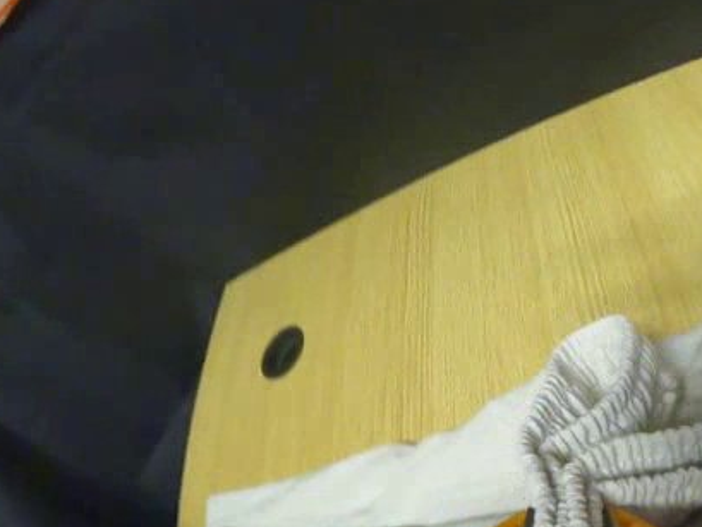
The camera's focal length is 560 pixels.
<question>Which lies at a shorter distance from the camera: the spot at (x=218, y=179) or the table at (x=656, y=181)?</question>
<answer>table at (x=656, y=181)</answer>
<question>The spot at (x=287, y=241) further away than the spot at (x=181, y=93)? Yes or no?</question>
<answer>Yes.</answer>
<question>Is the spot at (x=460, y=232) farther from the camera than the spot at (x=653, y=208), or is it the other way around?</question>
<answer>spot at (x=460, y=232)</answer>
